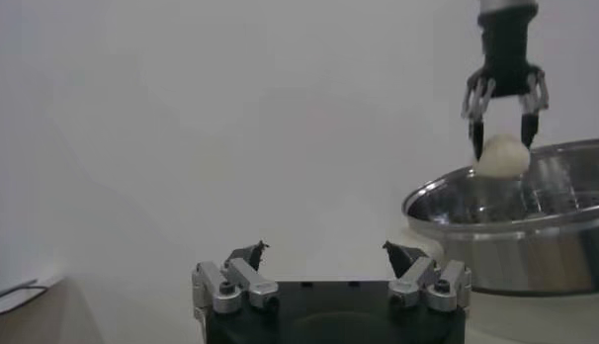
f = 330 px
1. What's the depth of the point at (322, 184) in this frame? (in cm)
67.6 centimeters
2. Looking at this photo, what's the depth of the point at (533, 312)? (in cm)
28.7 centimeters
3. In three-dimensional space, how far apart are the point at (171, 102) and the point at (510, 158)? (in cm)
58.0 centimeters
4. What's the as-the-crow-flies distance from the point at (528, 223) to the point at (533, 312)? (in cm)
8.6 centimeters
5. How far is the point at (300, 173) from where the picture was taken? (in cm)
67.0 centimeters
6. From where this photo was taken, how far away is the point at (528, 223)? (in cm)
27.3 centimeters
